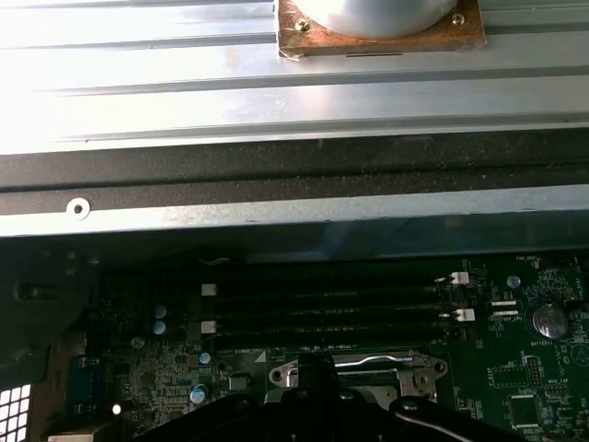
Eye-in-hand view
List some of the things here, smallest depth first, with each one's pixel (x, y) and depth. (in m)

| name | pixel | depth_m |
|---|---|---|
| black RAM slot | [419, 332] | 0.212 |
| green motherboard | [501, 342] | 0.213 |
| black RAM slot | [253, 319] | 0.215 |
| black RAM slot | [381, 296] | 0.218 |
| black RAM slot | [371, 273] | 0.222 |
| copper heatsink plate | [463, 29] | 0.274 |
| ridged aluminum panel | [75, 75] | 0.282 |

